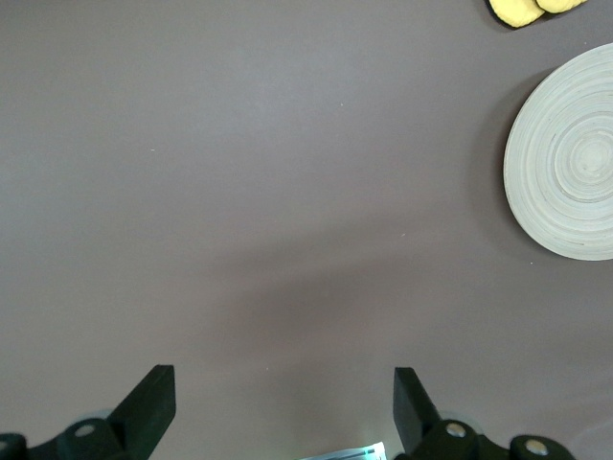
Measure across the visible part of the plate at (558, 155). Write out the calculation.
Physical size ≈ 26.5 cm
Edge pixels: (558, 69), (558, 253)
Apparent size = 253 - 69 = 184 px
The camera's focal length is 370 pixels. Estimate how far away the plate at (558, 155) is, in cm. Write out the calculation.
Depth = focal length · physical size / apparent size = 370 · 26.5 / 184 = 53.3 cm
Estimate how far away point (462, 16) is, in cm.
50.5
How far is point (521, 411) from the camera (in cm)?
64.0
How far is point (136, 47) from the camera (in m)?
0.507
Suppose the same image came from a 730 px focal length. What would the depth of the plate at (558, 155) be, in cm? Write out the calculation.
Depth = focal length · physical size / apparent size = 730 · 26.5 / 184 = 105.1 cm
